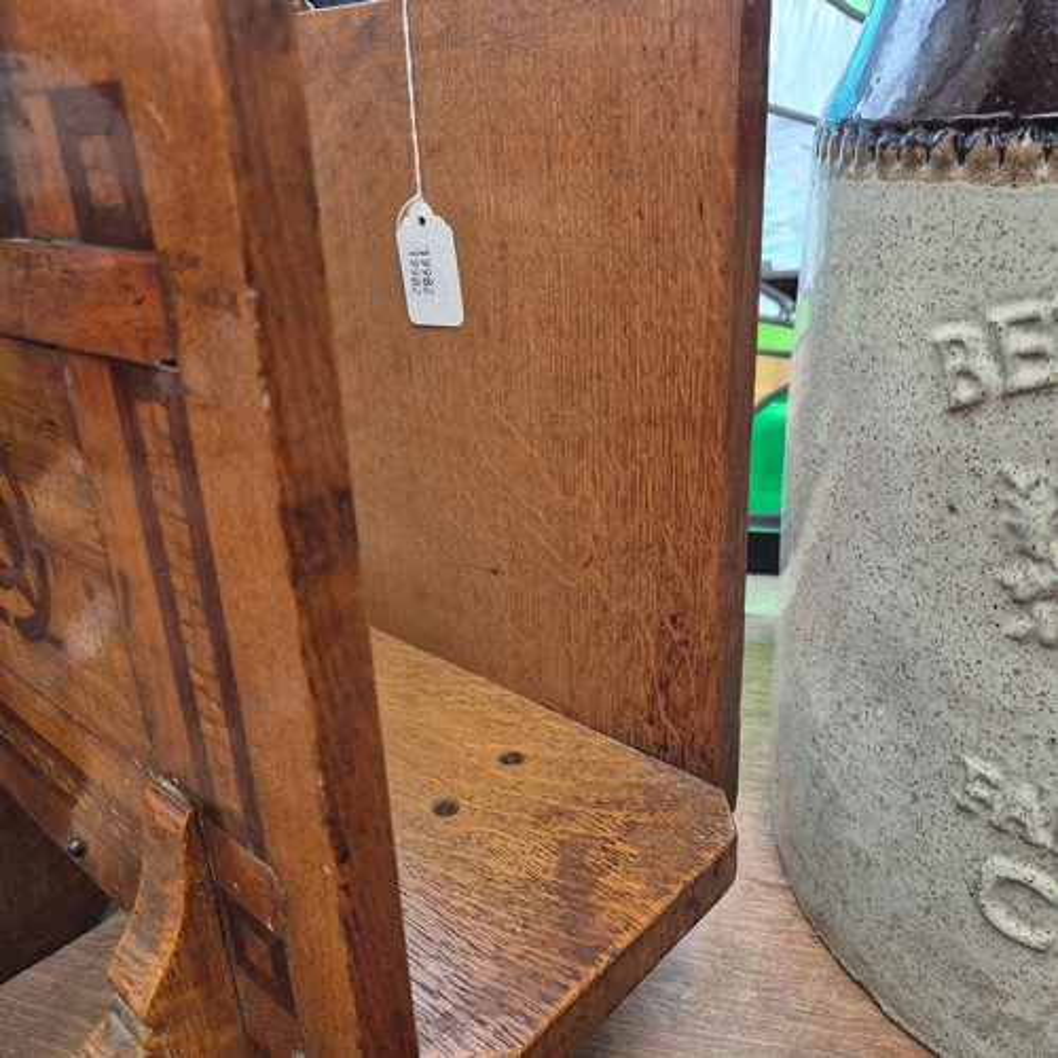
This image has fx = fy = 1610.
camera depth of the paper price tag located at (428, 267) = 43.4 centimeters
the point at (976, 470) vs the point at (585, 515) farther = The point at (585, 515)
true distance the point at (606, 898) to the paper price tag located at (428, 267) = 17.3 centimeters
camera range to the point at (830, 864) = 40.5 centimeters
